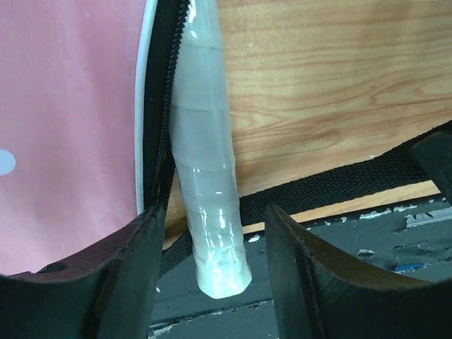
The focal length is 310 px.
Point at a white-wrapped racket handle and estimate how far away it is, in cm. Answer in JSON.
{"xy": [200, 119], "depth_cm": 12.4}
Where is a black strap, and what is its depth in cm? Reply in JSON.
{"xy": [391, 171], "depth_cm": 15.4}
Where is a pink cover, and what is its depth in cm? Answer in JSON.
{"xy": [23, 63], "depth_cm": 11.7}
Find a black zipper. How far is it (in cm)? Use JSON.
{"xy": [167, 38], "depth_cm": 10.8}
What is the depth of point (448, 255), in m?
0.230
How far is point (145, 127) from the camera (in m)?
0.128
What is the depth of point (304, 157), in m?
0.164
